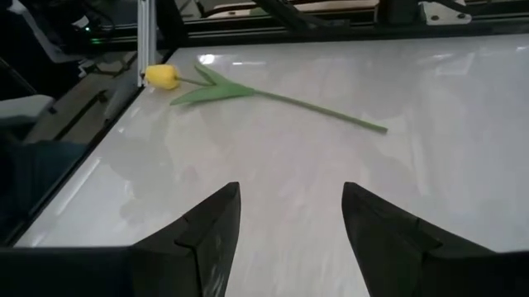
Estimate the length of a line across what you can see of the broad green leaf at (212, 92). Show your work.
True size ≈ 9.3 cm
Edges: (180, 96), (249, 88)
Apparent size = √((249 - 180)² + (96 - 88)²) = 69 px
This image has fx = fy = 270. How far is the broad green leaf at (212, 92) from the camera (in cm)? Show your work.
Distance = focal length × true size / apparent size = 270 × 9.3 / 69 = 36.4 cm
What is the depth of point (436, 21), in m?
0.350
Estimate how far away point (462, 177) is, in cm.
22.2
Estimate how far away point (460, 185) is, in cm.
21.8
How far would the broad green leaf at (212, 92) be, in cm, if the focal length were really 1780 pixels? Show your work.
Distance = focal length × true size / apparent size = 1780 × 9.3 / 69 = 239.9 cm
